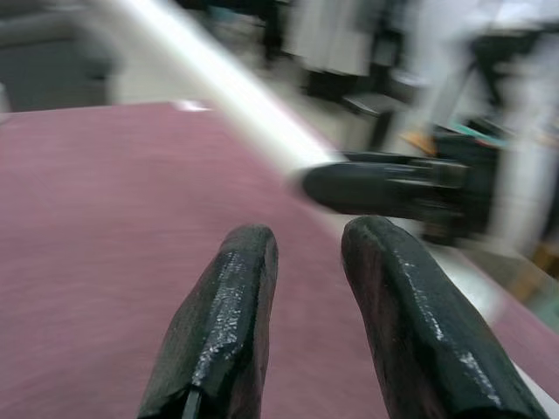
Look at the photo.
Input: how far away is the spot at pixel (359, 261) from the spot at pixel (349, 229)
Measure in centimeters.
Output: 1.3 cm
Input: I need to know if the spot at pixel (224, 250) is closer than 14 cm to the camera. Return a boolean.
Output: True
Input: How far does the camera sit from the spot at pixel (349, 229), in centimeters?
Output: 9.8 cm
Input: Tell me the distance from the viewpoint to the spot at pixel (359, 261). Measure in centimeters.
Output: 8.7 cm
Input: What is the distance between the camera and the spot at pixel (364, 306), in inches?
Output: 3.4 in
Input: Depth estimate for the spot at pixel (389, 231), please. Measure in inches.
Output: 3.2 in
